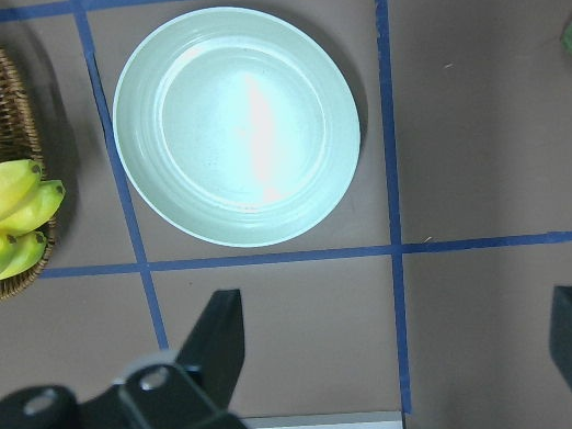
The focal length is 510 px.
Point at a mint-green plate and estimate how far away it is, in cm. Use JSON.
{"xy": [237, 130], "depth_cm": 42.7}
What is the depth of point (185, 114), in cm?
42.2
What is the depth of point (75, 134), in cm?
43.8
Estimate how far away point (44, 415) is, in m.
0.089
